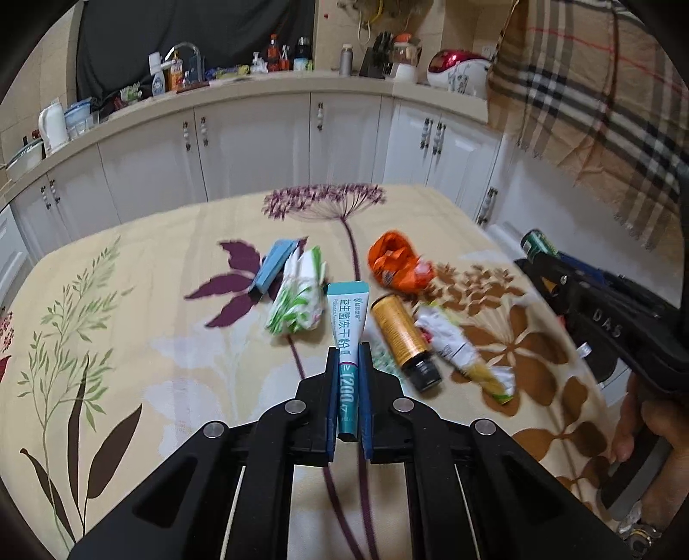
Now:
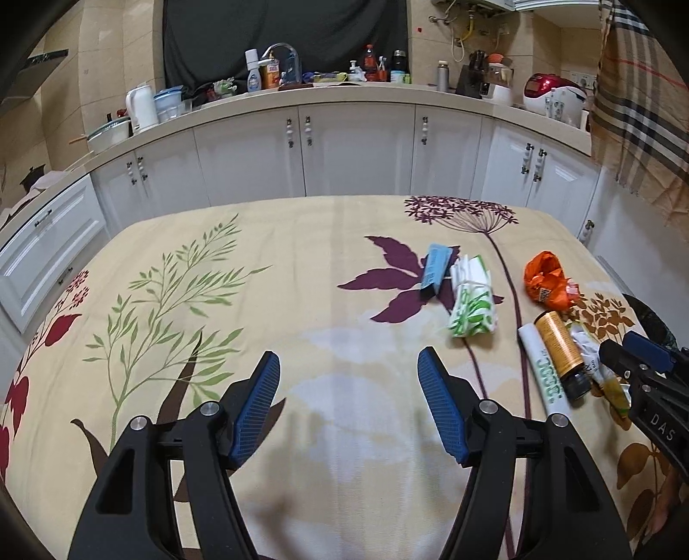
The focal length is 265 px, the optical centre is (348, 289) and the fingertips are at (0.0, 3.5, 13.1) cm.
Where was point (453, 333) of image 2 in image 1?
[272, 332]
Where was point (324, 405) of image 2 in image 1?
[167, 407]
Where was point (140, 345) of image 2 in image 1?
[51, 375]
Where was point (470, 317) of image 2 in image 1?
[285, 315]
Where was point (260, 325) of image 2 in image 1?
[125, 343]
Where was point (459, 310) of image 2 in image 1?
[276, 309]
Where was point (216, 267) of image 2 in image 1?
[99, 293]
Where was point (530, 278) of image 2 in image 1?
[373, 263]
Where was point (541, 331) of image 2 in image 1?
[377, 318]
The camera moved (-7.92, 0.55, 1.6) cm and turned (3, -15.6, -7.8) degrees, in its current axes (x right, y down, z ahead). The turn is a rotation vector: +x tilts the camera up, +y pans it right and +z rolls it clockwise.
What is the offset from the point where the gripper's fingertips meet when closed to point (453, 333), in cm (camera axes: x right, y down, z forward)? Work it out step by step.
In image 1: (272, 332)
Lens distortion: too large to triangulate
Depth ≈ 16.7 cm
Right of the camera ≈ 7.1 cm
Down from the camera ≈ 3.0 cm
From the fingertips = (right, down, depth) - fingertips = (7.1, 3.0, 16.7) - (0.0, 3.5, 13.1) = (7.1, -0.5, 3.6) cm
Between the fingers? no
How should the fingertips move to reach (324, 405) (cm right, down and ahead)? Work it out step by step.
In image 1: (167, 407)
Lens distortion: too large to triangulate
Depth ≈ 14.4 cm
Right of the camera ≈ -1.4 cm
Down from the camera ≈ 6.8 cm
From the fingertips = (right, down, depth) - fingertips = (-1.4, 6.8, 14.4) - (0.0, 3.5, 13.1) = (-1.4, 3.3, 1.3) cm
Between the fingers? no
